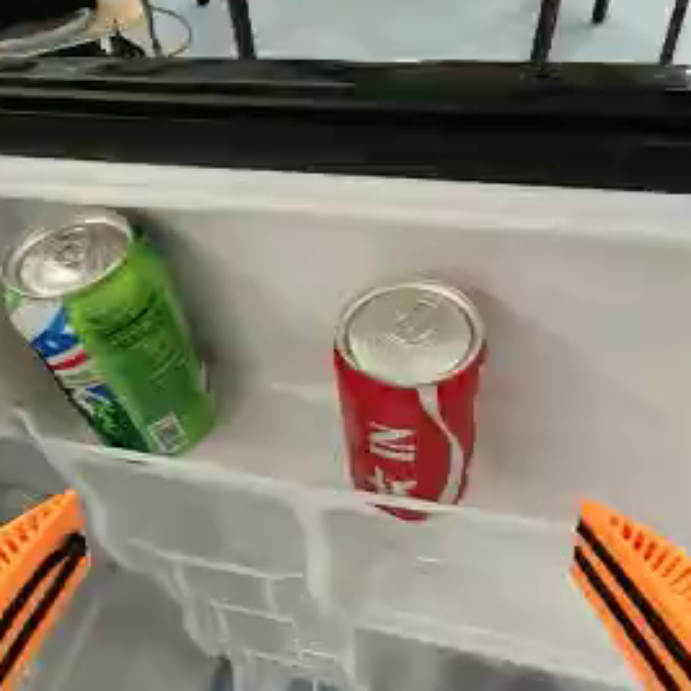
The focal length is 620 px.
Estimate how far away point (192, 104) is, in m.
0.215
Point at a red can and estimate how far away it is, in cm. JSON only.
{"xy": [410, 407], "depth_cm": 21.8}
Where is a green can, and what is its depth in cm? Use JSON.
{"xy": [112, 337], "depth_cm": 24.6}
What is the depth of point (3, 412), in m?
0.294
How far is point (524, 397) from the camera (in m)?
0.287
